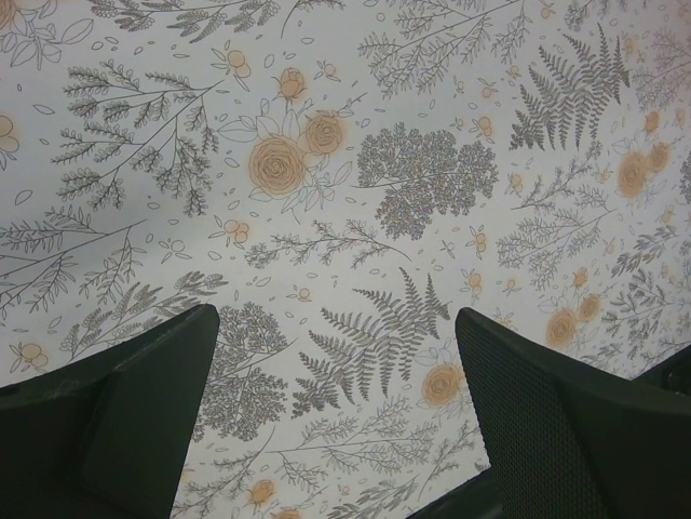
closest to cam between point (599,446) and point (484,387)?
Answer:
point (599,446)
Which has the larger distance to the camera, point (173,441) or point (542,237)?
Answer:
point (542,237)
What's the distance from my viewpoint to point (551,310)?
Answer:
16.3 inches
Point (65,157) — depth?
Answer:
9.6 inches
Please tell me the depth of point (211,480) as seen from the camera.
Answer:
12.3 inches
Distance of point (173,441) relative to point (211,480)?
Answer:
9.3 inches
